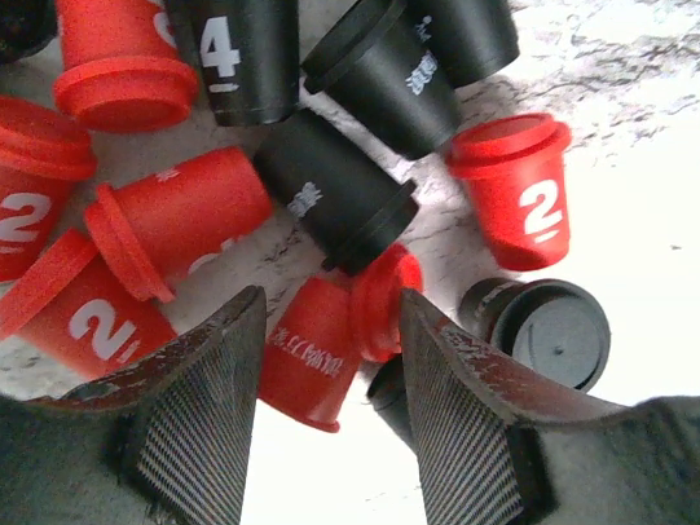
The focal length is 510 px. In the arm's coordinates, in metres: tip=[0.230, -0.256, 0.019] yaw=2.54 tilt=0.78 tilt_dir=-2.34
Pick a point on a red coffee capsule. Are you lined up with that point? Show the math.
Red coffee capsule: pixel (16, 162)
Spot straight below the gripper: (314, 296)
Error right in the image ≈ -0.073 m
Error up in the image ≈ 0.039 m
Image right, in the arm's axes = (cos(yaw), sin(yaw)) = (cos(2.54), sin(2.54)) = (-0.824, 0.566)
Image up, in the arm's axes = (-sin(yaw), cos(yaw)) = (-0.566, -0.824)
Move = error right × image right + error up × image up = -0.073 × (-0.824, 0.566) + 0.039 × (-0.566, -0.824) = (0.038, -0.073) m
Goal = tip + move = (0.230, -0.256) + (0.038, -0.073) = (0.268, -0.329) m
Length of the move = √(0.038² + (-0.073)²) = 0.082 m
Lined up (within 0.02 m)? 0.082 ≥ 0.02, so no
